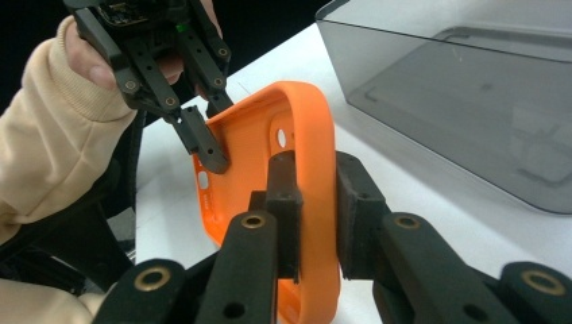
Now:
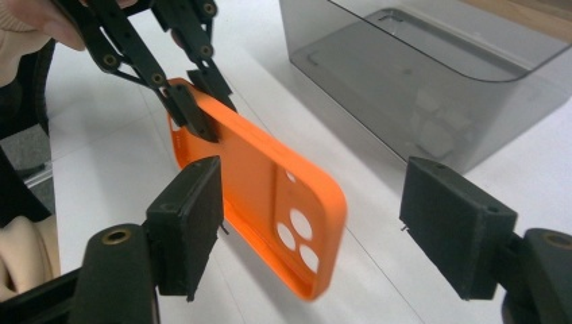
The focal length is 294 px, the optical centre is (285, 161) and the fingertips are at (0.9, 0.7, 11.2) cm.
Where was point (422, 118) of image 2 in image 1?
[527, 143]
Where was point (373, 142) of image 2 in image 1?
[459, 175]
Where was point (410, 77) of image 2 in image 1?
[492, 92]
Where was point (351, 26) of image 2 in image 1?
[410, 54]
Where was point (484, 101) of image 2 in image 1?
out of view
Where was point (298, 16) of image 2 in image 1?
[347, 56]
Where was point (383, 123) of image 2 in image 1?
[469, 151]
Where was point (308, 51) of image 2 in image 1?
[365, 89]
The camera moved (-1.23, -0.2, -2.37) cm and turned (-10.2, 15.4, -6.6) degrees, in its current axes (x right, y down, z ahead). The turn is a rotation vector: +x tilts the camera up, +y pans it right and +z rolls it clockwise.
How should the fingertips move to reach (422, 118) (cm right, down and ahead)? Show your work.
Match in image 1: (527, 143)
Lens distortion: small
With the camera's turn undone = (527, 143) rotated by (10.2, -15.4, 6.6) degrees = (422, 116)
Disparity in y = 116 − 118 = -2 px, too small to triangulate
Estimated depth ≈ 19.5 cm
Right of the camera = (x − centre x) × depth / focal length = (422 − 285) × 19.5 / 294 = 9.1 cm
Down from the camera = (y − centre y) × depth / focal length = (118 − 161) × 19.5 / 294 = -2.9 cm
Offset = (right, down, depth) − fingertips = (9.1, -2.9, 19.5) − (0.9, 0.7, 11.2) = (8.2, -3.6, 8.3) cm
Between the fingers? no
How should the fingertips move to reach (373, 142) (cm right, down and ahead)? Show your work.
Match in image 1: (459, 175)
Lens distortion: small
With the camera's turn undone = (459, 175) rotated by (10.2, -15.4, 6.6) degrees = (366, 137)
Disparity in x = 366 − 373 = -7 px, too small to triangulate
Estimated depth ≈ 25.5 cm
Right of the camera = (x − centre x) × depth / focal length = (373 − 285) × 25.5 / 294 = 7.6 cm
Down from the camera = (y − centre y) × depth / focal length = (142 − 161) × 25.5 / 294 = -1.6 cm
Offset = (right, down, depth) − fingertips = (7.6, -1.6, 25.5) − (0.9, 0.7, 11.2) = (6.7, -2.3, 14.3) cm
Between the fingers? no
